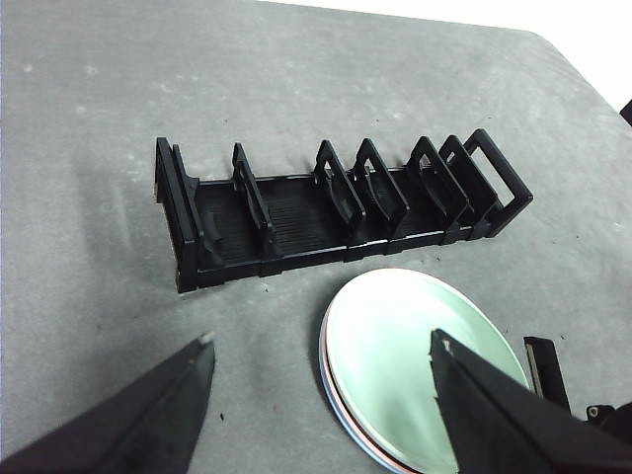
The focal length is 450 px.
Input: Find the depth of the spot at (243, 448). Tell me briefly.
Output: Measured from the camera, the spot at (243, 448) is 0.349 m away.
Input: the depth at the spot at (226, 106)? Tell me briefly.
Output: From the lens, the spot at (226, 106) is about 0.576 m away.
Input: How much extra depth does the spot at (183, 107) have over the spot at (349, 404)? Tell me briefly.
Output: Measured from the camera, the spot at (183, 107) sits behind the spot at (349, 404) by 0.181 m.
Input: Guess how far the spot at (502, 46) is from the lens. Tell me briefly.
Output: The distance between the lens and the spot at (502, 46) is 0.935 m.
Input: The spot at (458, 149) closer than 1 m to the lens? Return a boolean.
Output: True
Input: Depth reading at the spot at (486, 100)? Tell me briefly.
Output: The spot at (486, 100) has a depth from the camera of 0.785 m.
